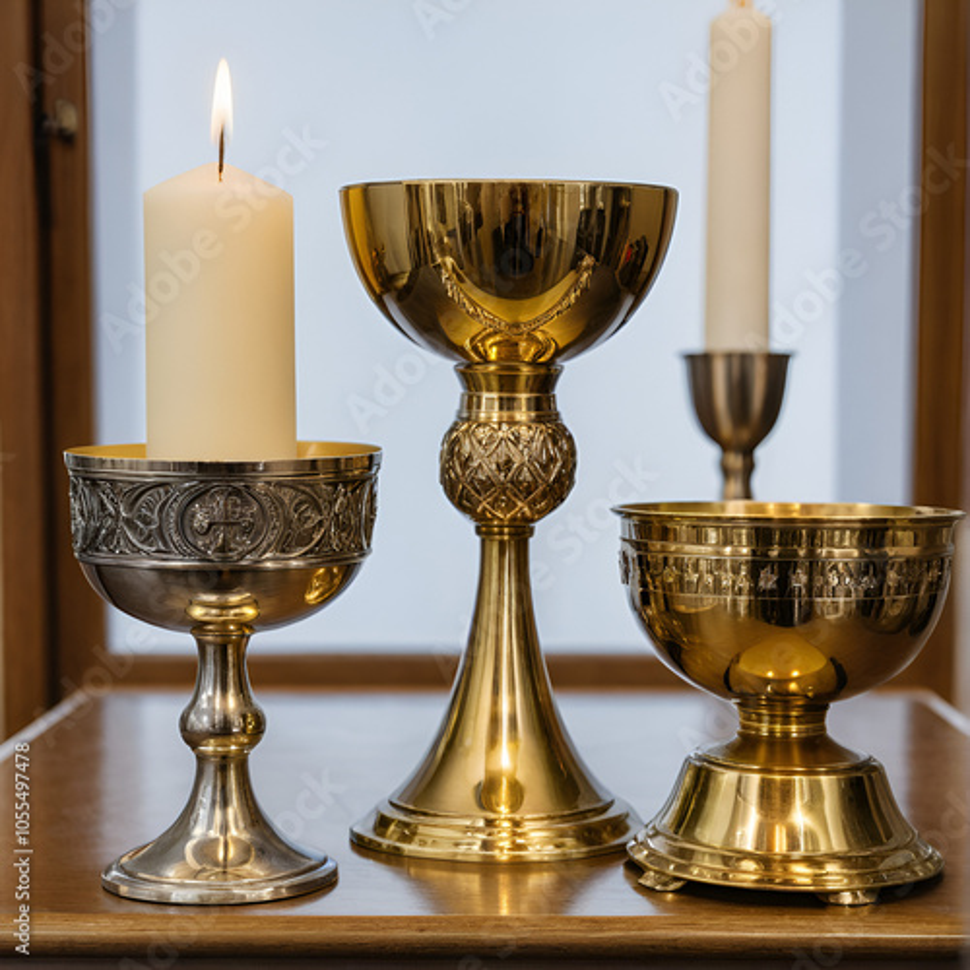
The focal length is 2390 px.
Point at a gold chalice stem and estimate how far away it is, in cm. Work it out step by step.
Pixel: (501, 668)
Edge pixels: (497, 858), (513, 365)
Size in pixels = √((513 - 497)² + (858 - 365)²) = 493 px
True size ≈ 18.5 cm
Depth = focal length × true size / size in pixels = 2390 × 18.5 / 493 = 89.7 cm
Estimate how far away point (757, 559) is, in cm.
81.8
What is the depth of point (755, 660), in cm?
82.9
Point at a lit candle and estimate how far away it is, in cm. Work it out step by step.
Pixel: (220, 309)
Edge pixels: (220, 64), (224, 460)
Size in pixels = √((224 - 220)² + (460 - 64)²) = 396 px
True size ≈ 13.2 cm
Depth = focal length × true size / size in pixels = 2390 × 13.2 / 396 = 79.7 cm
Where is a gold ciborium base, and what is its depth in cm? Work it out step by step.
Pixel: (782, 823)
Edge pixels: (654, 819), (937, 854)
Size in pixels = √((937 - 654)² + (854 - 819)²) = 285 px
True size ≈ 10.0 cm
Depth = focal length × true size / size in pixels = 2390 × 10.0 / 285 = 83.9 cm
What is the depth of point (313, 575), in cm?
81.6
